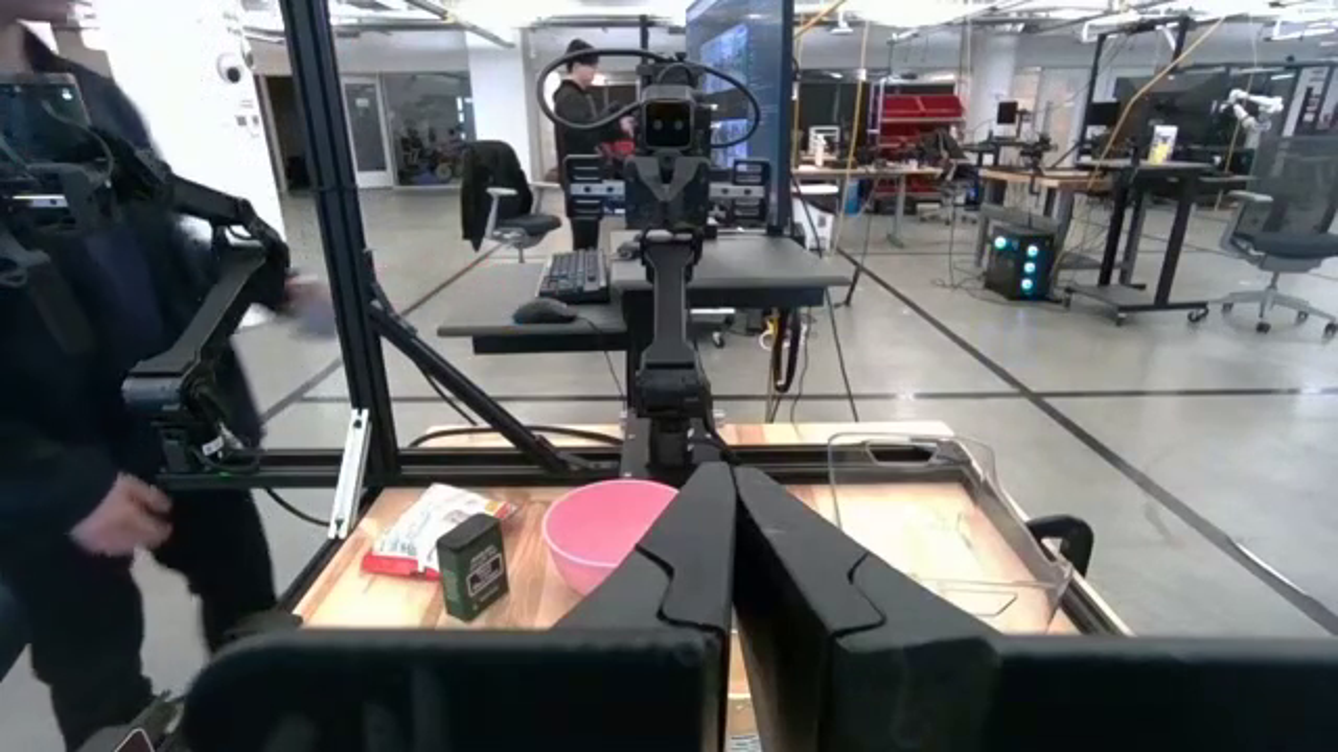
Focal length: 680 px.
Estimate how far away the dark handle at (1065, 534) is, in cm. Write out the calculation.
True span ≈ 6.6 cm
Edges: (1043, 518), (1092, 555)
Span in pixels = √((1092 - 1043)² + (555 - 518)²) = 61 px
Distance from the camera = focal length · true span / span in pixels = 680 · 6.6 / 61 = 73.6 cm
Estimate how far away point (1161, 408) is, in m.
3.041
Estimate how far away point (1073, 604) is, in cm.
62.3
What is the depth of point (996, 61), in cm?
485.6
